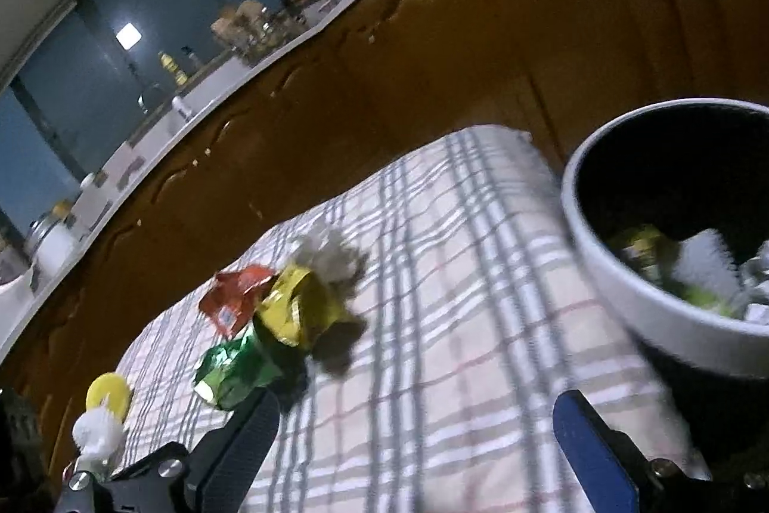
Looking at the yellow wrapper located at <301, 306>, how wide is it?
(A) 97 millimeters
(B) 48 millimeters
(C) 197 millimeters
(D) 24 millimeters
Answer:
B
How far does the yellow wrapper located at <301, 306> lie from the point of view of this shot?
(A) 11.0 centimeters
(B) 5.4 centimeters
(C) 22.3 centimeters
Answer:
C
